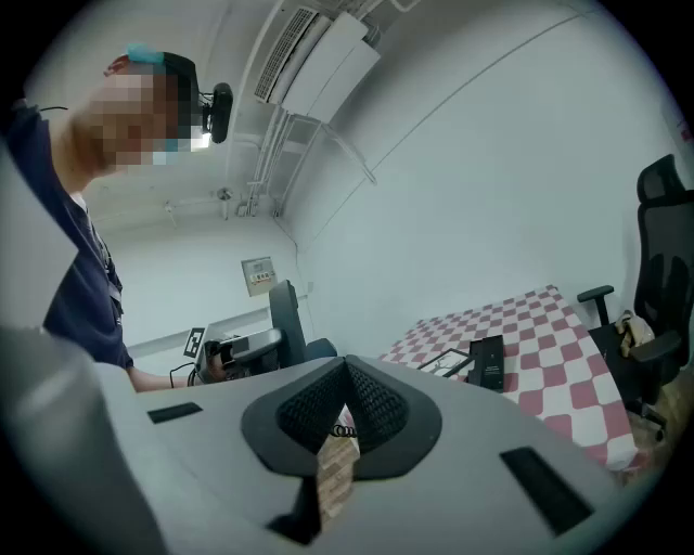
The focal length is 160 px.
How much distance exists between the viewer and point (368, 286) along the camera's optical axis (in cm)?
169.4

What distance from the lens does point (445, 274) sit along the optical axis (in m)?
1.084

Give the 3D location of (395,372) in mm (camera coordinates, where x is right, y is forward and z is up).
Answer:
(27, 81, -53)

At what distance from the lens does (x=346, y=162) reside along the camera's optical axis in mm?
1524

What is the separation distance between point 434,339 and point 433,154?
4.060 ft

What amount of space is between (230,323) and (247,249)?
3.698ft

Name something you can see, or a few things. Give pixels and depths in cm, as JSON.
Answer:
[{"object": "handset", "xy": [283, 310], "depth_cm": 24.2}]

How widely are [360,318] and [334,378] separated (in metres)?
1.857

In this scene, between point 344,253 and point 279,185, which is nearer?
point 344,253

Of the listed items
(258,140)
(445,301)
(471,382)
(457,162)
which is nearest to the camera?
(471,382)

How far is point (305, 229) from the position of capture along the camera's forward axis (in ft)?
7.895

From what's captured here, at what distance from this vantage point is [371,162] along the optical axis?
1317 mm

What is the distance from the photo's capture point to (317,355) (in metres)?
1.873

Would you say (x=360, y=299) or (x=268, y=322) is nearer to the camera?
(x=360, y=299)

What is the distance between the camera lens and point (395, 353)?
2.950ft

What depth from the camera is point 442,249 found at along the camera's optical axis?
106.2cm

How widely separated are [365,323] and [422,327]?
0.819 m

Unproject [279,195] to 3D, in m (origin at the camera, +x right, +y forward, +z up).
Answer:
(-1.111, 2.436, 1.341)
